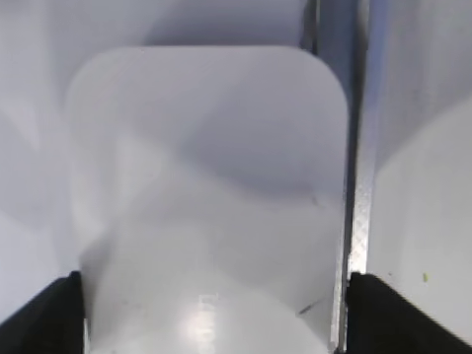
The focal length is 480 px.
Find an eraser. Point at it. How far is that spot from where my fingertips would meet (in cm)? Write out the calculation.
Where the fingertips would meet: at (213, 307), depth ≈ 12.1 cm
Eraser: at (207, 225), depth ≈ 11.4 cm
Forward = object depth - fingertip depth = 11.4 - 12.1 = -0.7 cm
Right of the fingertips ≈ -0.1 cm
Down from the fingertips ≈ -2.1 cm
Straight-line distance = √(forward² + right² + down²) = √((-0.7)² + (-0.1)² + (-2.1)²) = 2.2 cm
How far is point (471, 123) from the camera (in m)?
0.135
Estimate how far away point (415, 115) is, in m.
0.135
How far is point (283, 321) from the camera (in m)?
0.123
